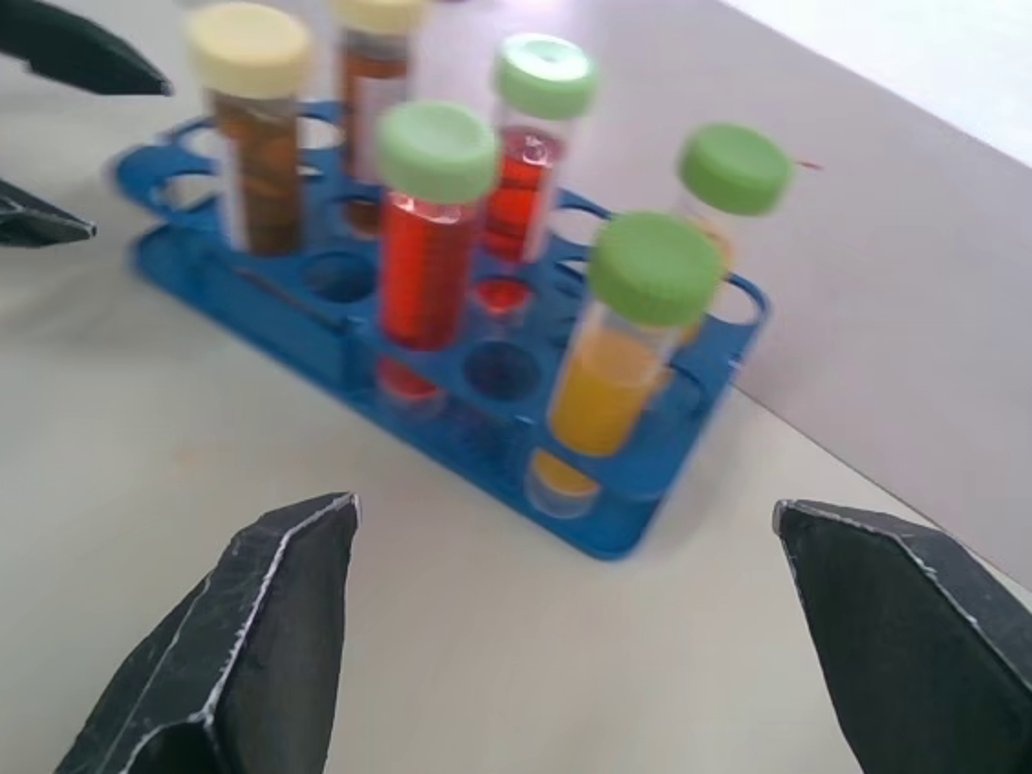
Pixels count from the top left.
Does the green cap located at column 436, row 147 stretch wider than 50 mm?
no
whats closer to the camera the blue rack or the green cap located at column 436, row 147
The green cap is nearer.
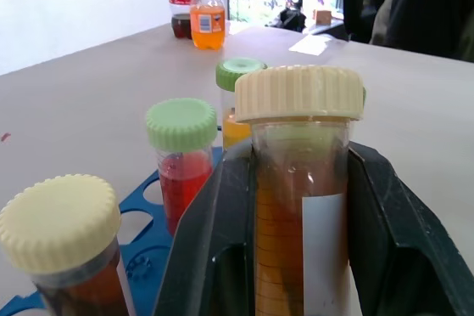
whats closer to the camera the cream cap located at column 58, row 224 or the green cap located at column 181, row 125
The cream cap is nearer.
